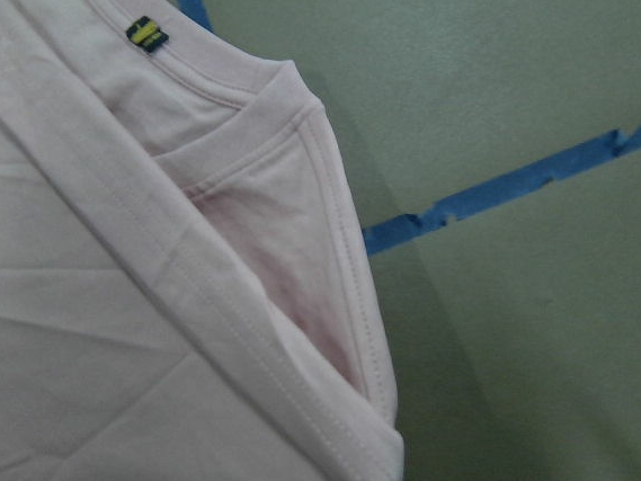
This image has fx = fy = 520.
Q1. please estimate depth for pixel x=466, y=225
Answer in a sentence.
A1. The estimated depth of pixel x=466, y=225 from the camera is 0.186 m.

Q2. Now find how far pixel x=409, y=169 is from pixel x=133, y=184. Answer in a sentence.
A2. Measured point to point, pixel x=133, y=184 and pixel x=409, y=169 are 0.103 m apart.

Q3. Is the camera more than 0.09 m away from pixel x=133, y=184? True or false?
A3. True

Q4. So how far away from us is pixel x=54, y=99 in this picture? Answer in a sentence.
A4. The image puts pixel x=54, y=99 at a depth of 0.210 m.

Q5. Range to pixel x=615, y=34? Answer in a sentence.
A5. The camera is separated from pixel x=615, y=34 by 0.193 m.

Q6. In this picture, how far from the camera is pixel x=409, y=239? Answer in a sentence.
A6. The distance between the lens and pixel x=409, y=239 is 0.188 m.

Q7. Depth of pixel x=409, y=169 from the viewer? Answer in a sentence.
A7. Seen from the camera, pixel x=409, y=169 lies at a depth of 0.194 m.

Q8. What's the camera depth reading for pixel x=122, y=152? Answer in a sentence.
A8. By my estimate, pixel x=122, y=152 is 0.199 m from the camera.

